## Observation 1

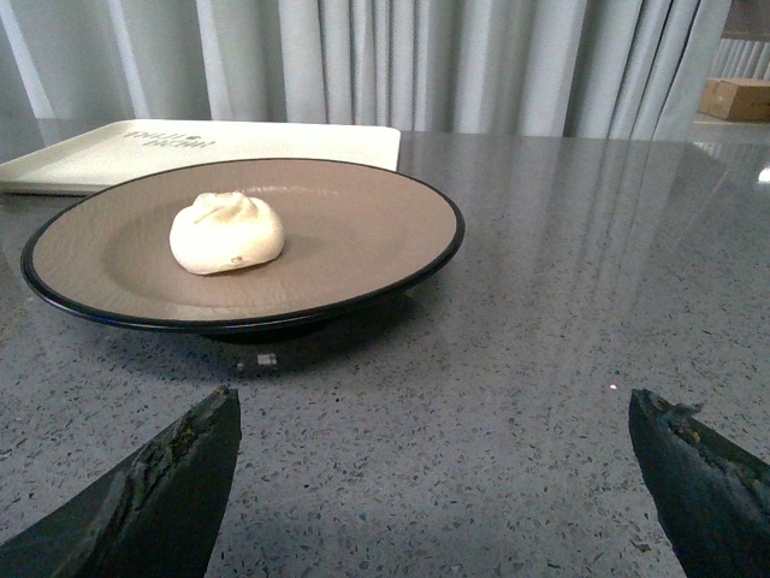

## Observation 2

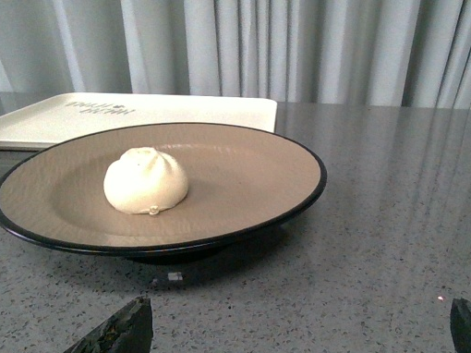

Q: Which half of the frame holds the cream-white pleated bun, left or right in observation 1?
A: Left
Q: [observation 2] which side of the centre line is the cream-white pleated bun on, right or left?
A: Left
